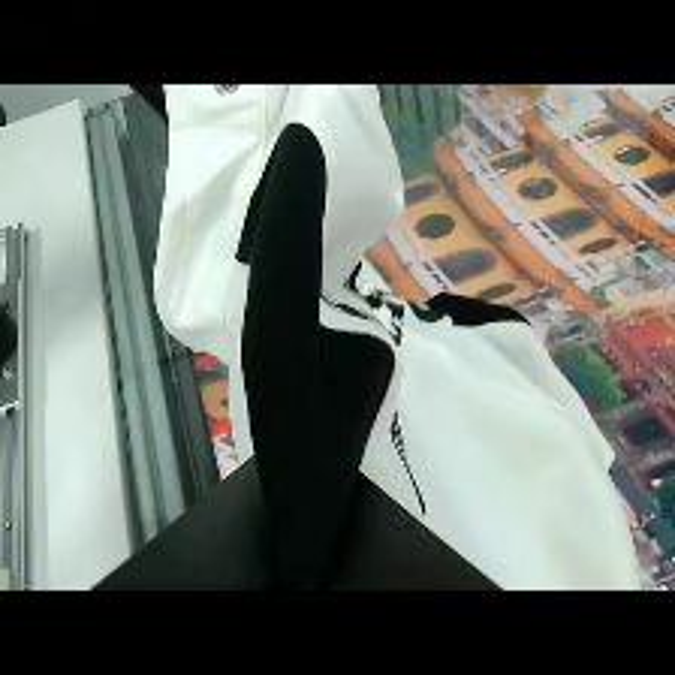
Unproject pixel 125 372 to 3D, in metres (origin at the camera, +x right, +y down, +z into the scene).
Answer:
(-0.155, -0.002, 0.635)

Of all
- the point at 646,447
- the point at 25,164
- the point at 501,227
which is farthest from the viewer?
the point at 25,164

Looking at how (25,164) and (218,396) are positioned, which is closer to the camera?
(218,396)

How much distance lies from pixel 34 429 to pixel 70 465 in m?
0.066

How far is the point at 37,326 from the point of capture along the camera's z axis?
71.7cm

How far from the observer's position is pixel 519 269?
1.933ft

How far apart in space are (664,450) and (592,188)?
290 mm

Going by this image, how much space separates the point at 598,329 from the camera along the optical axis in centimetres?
52.4

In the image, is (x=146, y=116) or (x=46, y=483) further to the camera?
(x=146, y=116)

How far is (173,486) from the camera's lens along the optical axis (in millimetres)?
532

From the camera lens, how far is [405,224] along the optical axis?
0.672 m

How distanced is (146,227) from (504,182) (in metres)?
0.391

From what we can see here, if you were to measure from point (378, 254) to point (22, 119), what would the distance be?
73.5 cm

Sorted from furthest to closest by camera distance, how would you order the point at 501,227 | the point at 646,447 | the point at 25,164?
the point at 25,164 > the point at 501,227 > the point at 646,447

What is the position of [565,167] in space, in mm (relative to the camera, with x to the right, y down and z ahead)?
(261, -200, 665)

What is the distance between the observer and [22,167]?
0.981 m

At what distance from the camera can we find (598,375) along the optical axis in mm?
498

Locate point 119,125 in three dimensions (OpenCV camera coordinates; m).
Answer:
(-0.250, -0.359, 0.993)

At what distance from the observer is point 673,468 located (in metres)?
0.438

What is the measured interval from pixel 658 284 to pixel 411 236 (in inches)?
8.55

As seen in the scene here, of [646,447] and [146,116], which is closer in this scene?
[646,447]

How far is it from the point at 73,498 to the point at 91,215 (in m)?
0.413

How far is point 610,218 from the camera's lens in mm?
602
